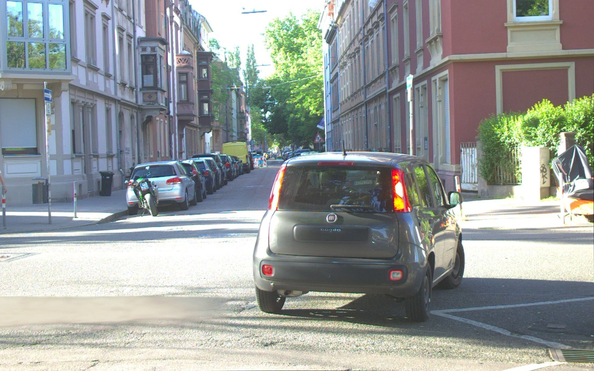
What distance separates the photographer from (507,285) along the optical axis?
474 inches

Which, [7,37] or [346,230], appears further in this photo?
[7,37]

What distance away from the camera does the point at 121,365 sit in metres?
7.52

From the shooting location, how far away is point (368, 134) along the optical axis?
67.6m

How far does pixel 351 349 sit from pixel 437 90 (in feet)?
90.8

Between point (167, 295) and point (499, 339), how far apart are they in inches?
158

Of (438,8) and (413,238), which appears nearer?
(413,238)

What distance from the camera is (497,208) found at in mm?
24698

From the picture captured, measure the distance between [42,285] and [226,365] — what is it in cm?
567

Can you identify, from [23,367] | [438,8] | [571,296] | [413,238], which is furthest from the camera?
[438,8]

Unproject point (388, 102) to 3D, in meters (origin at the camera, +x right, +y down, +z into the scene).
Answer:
(4.58, -3.83, 51.79)

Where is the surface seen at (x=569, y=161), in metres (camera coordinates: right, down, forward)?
(5.53, -0.40, 21.36)

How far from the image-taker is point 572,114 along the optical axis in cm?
2606

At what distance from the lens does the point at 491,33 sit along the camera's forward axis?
30.1m

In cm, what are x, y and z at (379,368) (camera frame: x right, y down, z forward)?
(59, 131, 748)

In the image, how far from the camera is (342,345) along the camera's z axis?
8.49 meters

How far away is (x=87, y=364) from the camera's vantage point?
764cm

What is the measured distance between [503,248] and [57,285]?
6.57 m

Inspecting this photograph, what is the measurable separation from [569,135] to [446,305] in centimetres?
1603

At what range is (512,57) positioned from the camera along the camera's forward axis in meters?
30.0

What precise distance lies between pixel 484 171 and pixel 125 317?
2084cm

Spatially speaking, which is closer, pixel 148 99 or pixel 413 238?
pixel 413 238

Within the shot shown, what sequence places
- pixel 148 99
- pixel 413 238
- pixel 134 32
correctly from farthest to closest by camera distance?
pixel 148 99 > pixel 134 32 > pixel 413 238
